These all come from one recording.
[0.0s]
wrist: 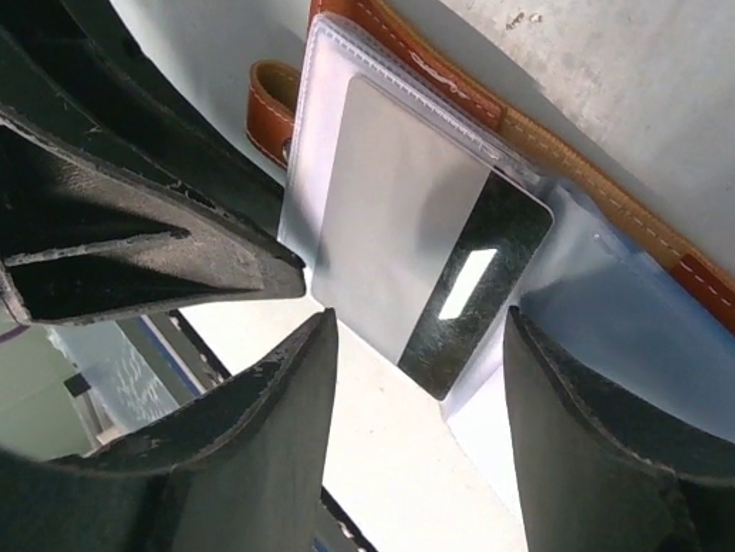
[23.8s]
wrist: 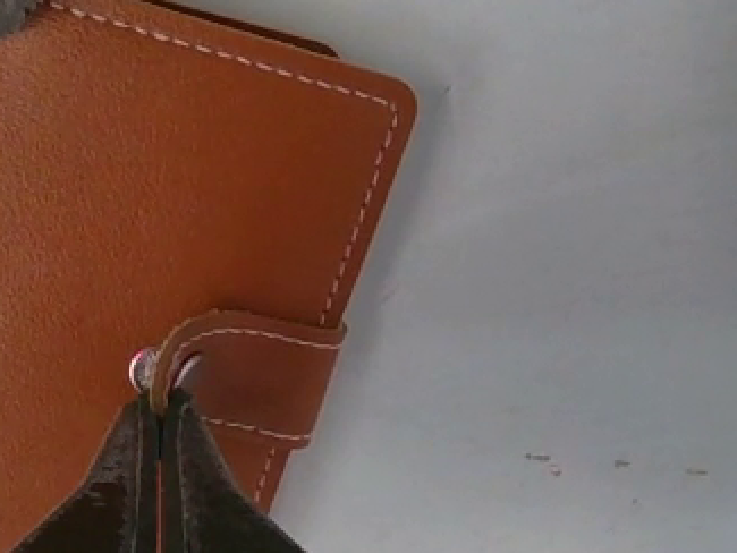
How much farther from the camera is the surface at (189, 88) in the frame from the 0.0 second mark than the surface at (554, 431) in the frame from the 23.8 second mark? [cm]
4.2

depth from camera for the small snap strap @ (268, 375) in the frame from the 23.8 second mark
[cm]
15.2

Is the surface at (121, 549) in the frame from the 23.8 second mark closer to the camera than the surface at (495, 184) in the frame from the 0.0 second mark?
Yes

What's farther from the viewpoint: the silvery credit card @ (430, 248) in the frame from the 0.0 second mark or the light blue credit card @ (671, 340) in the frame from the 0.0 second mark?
silvery credit card

